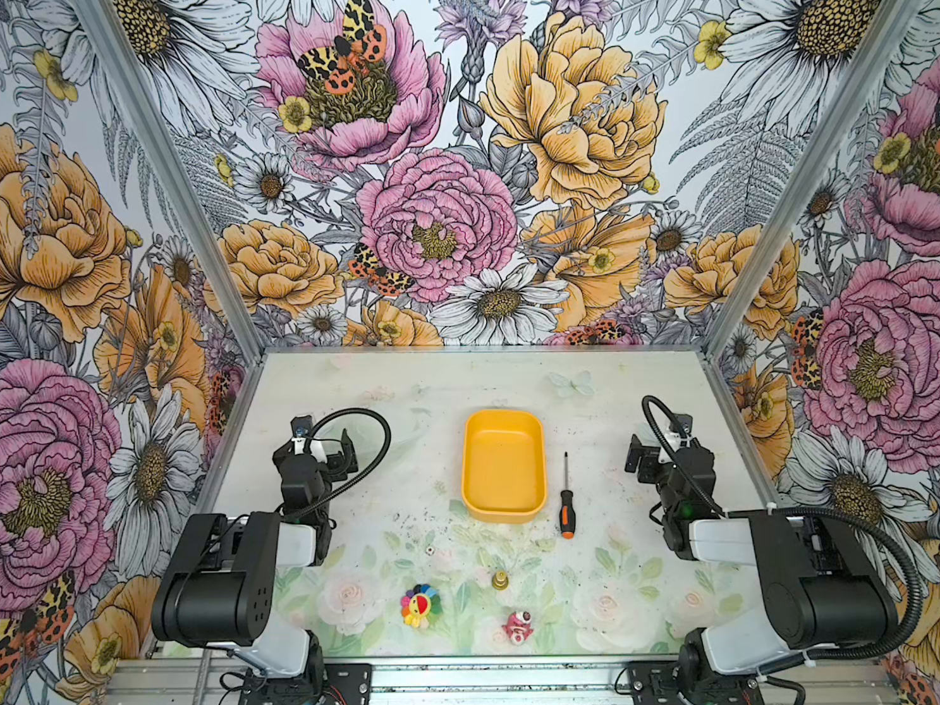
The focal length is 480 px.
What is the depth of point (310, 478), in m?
0.725
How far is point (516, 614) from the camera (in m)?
0.776
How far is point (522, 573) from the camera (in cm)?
87.4
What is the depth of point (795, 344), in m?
0.977
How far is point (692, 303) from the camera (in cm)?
118.1
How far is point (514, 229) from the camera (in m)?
1.028
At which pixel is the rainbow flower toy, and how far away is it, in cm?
(421, 605), 82.3 cm
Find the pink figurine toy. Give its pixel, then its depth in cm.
(518, 629), 77.4 cm
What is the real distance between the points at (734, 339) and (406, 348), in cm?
83.2
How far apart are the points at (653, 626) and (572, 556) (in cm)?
17.2
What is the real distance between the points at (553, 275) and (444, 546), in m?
0.648
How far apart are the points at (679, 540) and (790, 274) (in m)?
0.643
